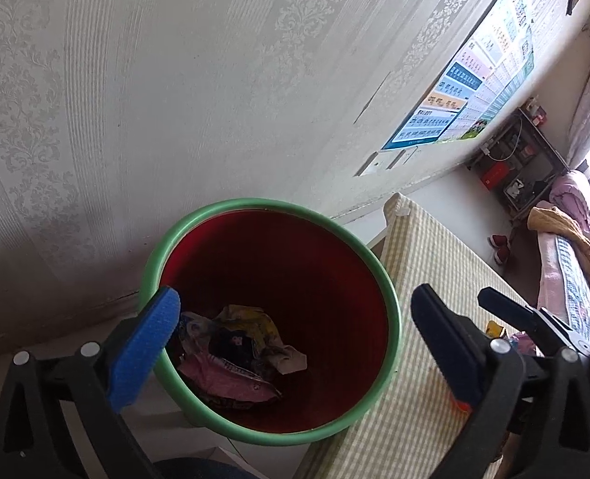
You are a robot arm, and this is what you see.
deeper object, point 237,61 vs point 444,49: point 444,49
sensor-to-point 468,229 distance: 151.3 cm
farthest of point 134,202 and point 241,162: point 241,162
